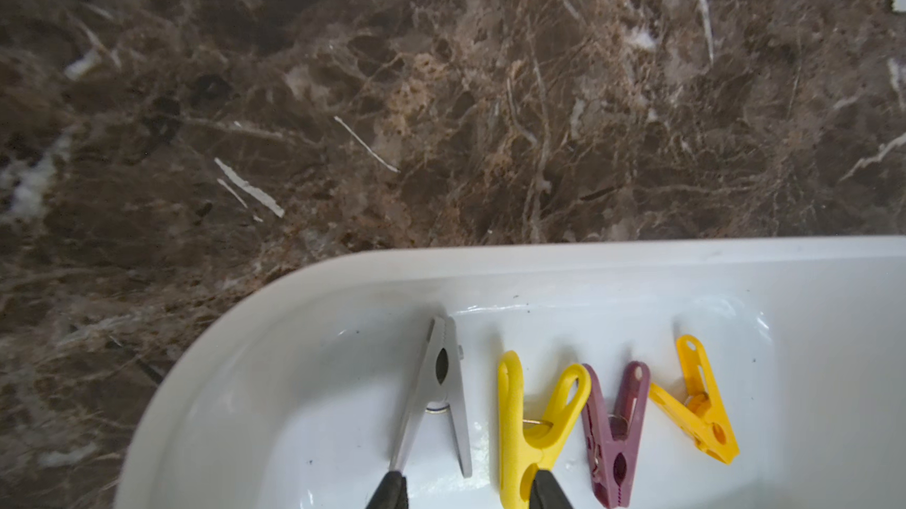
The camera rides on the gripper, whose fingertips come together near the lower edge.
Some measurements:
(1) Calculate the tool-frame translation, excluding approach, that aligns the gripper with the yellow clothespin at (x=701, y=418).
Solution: You'd move 10.0 cm to the right and 2.5 cm down.
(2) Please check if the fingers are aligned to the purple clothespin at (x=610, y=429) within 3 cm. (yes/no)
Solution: no
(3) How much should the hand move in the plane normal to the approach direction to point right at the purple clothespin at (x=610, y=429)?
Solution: The in-plane displacement from the gripper axis to the purple clothespin at (x=610, y=429) amounts to 5.7 cm to the right and 2.1 cm down.
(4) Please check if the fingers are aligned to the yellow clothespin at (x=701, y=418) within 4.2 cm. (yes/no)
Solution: no
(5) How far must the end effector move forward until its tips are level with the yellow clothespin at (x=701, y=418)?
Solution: Something like 4.9 cm.
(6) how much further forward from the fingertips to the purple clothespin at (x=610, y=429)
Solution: 4.0 cm ahead.
